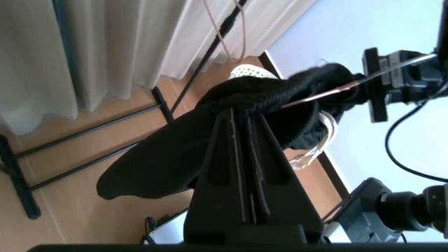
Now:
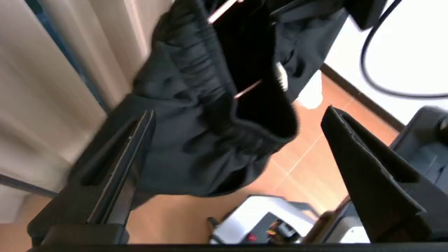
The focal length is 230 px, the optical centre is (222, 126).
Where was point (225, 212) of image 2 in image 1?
[162, 214]
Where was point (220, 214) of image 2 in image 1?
[158, 215]
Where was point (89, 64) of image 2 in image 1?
[76, 24]
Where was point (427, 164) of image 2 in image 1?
[364, 228]
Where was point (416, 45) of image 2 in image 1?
[367, 114]
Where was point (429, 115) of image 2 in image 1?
[375, 186]
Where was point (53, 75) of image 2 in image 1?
[26, 18]
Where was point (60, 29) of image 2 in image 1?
out of view
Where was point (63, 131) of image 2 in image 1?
[10, 81]
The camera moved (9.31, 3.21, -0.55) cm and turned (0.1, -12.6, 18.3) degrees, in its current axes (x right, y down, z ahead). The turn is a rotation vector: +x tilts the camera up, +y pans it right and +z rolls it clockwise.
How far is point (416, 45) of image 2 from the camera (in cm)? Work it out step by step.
In image 1: (367, 114)
Lens distortion: small
Without the rotation = (367, 114) rotated by (-0.1, 12.6, -18.3) degrees = (435, 50)
Parallax in x = 435 − 416 = 19 px
Pixels from centre = 435 − 222 = 213 px
Depth = (focal length × move right − pixels from centre × move ahead) / parallax = (230 × 9.31 − 213 × (-0.55)) / 19 = (2141.3 − (-117.15)) / 19 = 2258.45 / 19 = 118.9 cm
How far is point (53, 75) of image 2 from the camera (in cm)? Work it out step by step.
In image 1: (26, 18)
Lens distortion: small
Without the rotation = (26, 18) rotated by (-0.1, 12.6, -18.3) degrees = (81, 84)
Parallax in x = 81 − 53 = 28 px
Pixels from centre = 81 − 222 = -141 px
Depth = (focal length × move right − pixels from centre × move ahead) / parallax = (230 × 9.31 − (-141) × (-0.55)) / 28 = (2141.3 − 77.55) / 28 = 2063.75 / 28 = 73.7 cm
